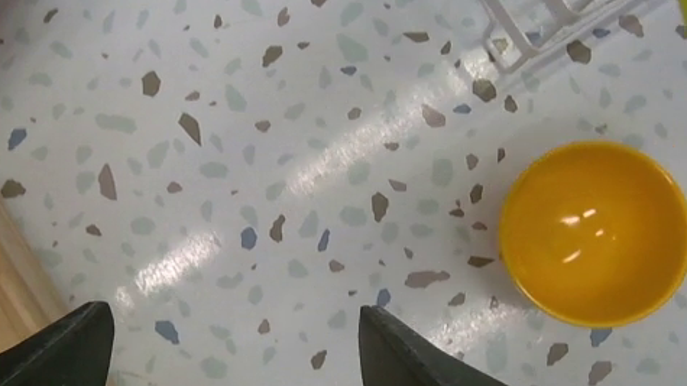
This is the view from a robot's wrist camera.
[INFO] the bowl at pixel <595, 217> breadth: 11.0 centimeters.
